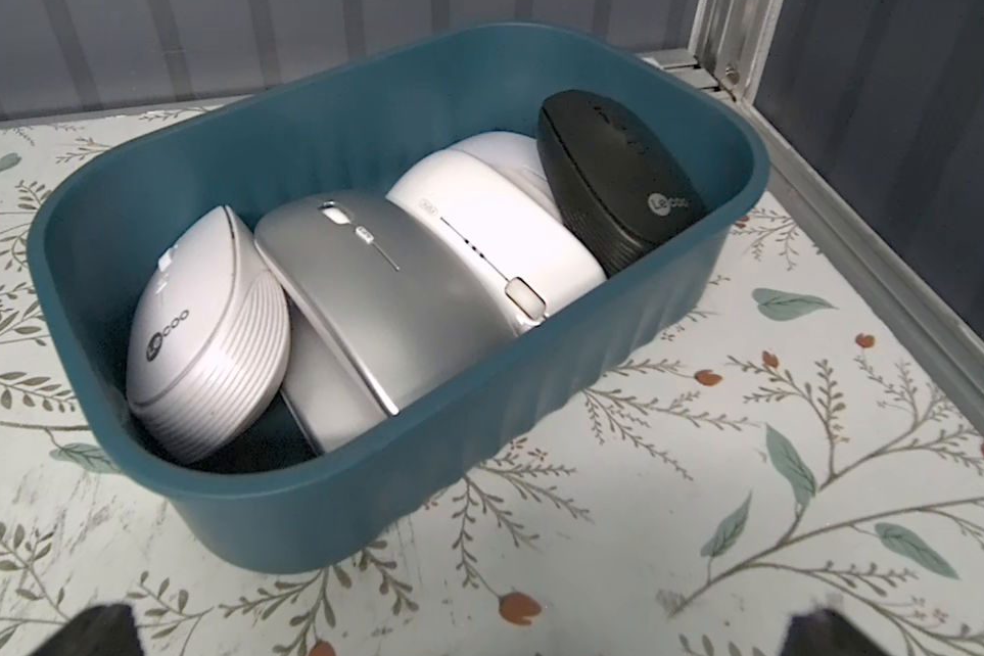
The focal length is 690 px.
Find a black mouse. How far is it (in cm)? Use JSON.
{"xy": [629, 202], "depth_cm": 26.2}
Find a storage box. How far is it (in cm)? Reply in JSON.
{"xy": [349, 126], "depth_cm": 30.8}
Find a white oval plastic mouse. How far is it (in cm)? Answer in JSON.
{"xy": [214, 330], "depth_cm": 21.1}
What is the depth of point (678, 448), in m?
0.241
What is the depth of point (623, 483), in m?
0.231
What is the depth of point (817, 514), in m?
0.223
